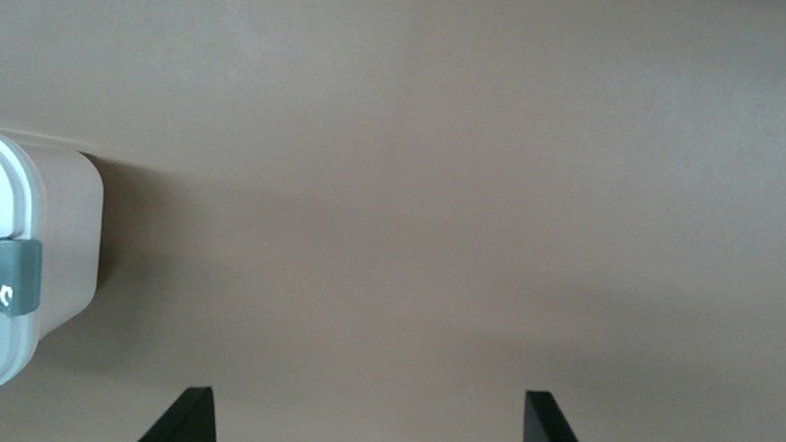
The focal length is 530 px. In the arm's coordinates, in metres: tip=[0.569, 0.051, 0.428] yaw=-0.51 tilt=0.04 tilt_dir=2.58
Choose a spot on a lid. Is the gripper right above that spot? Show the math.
Lid: pixel (6, 250)
Going straight down, the gripper lands at: (413, 222)
Gap right in the picture ~ -0.344 m
Gap up in the picture ~ -0.002 m
Picture right, in the arm's axes = (cos(yaw), sin(yaw)) = (cos(-0.51), sin(-0.51)) = (0.873, -0.488)
Picture up, in the arm's axes = (-sin(yaw), cos(yaw)) = (0.488, 0.873)
Move = gap right * picture right + gap up * picture up = -0.344 * (0.873, -0.488) + (-0.002) * (0.488, 0.873) = (-0.301, 0.166) m
Target = tip + move = (0.569, 0.051) + (-0.301, 0.166) = (0.268, 0.217) m
Distance to move = sqrt((-0.301)**2 + 0.166**2) = 0.344 m
Lined up (within 0.02 m)? 0.344 >= 0.02, so no
